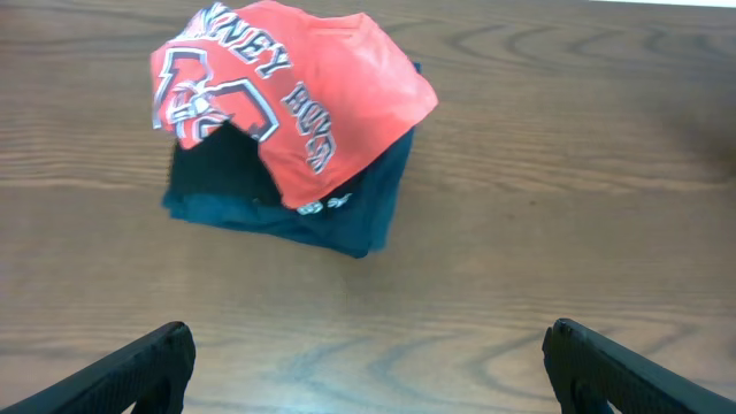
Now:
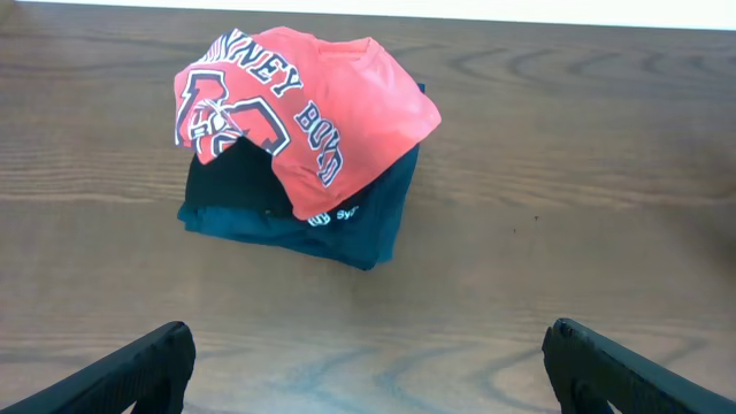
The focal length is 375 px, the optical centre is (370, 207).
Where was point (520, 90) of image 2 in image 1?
[518, 69]
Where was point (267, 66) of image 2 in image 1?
[252, 44]
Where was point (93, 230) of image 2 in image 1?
[73, 218]
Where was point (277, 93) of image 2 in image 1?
[264, 74]
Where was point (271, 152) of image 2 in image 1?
[259, 137]
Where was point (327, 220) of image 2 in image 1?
[318, 208]
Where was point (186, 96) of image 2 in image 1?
[165, 76]
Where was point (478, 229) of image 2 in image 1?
[474, 215]
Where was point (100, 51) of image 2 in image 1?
[72, 24]
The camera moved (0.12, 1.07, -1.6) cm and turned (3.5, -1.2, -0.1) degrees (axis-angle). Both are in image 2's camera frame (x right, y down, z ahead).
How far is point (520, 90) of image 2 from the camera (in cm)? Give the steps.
In image 1: (518, 69)
Lens distortion: small
With the camera's turn undone = (518, 69) rotated by (-3.5, 1.2, 0.1) degrees = (524, 94)
Disparity in x = 524 - 520 = 4 px, too small to triangulate
Estimated depth ≈ 59.4 cm
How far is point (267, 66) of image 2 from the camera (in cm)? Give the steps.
In image 1: (252, 44)
Lens distortion: small
With the camera's turn undone = (252, 44) rotated by (-3.5, 1.2, 0.1) degrees = (264, 71)
Disparity in y = 71 - 66 = 5 px, too small to triangulate
Estimated depth ≈ 36.8 cm
